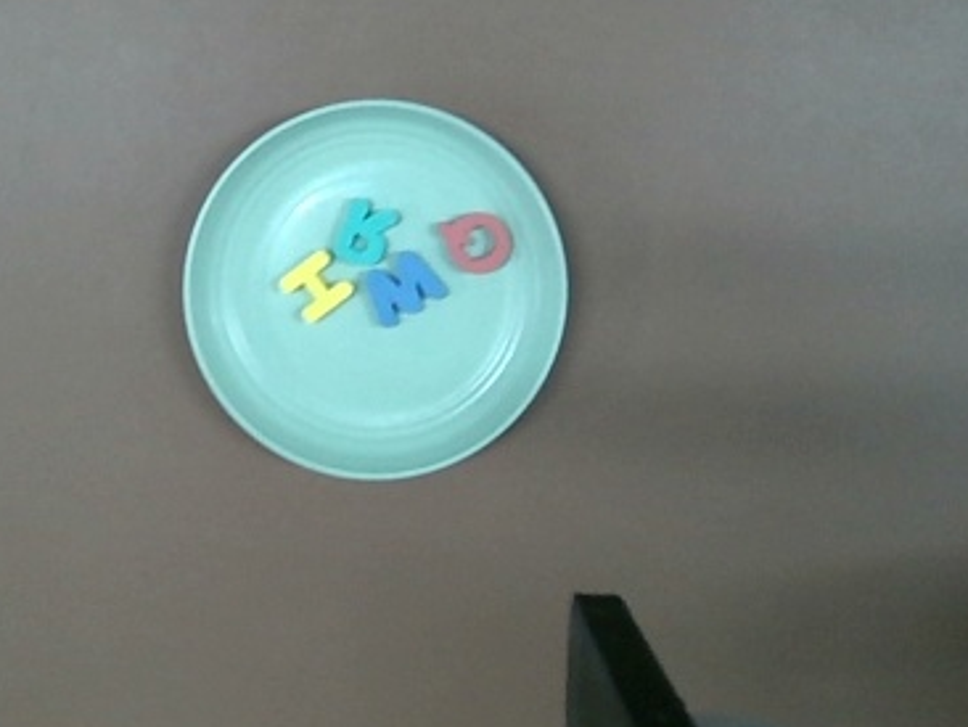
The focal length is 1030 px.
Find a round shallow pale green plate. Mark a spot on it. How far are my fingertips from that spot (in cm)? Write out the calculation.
Where the fingertips would meet: pixel (269, 644), depth ≈ 16.4 cm
Round shallow pale green plate: pixel (358, 397), depth ≈ 55.9 cm
Forward = object depth - fingertip depth = 55.9 - 16.4 = 39.5 cm
Right of the fingertips ≈ 2.4 cm
Down from the fingertips ≈ 1.4 cm
Distance = √(forward² + right² + down²) = √(39.5² + 2.4² + 1.4²) = 39.6 cm
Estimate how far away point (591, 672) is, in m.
0.135
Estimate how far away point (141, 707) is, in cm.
59.2
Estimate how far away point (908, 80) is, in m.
0.534
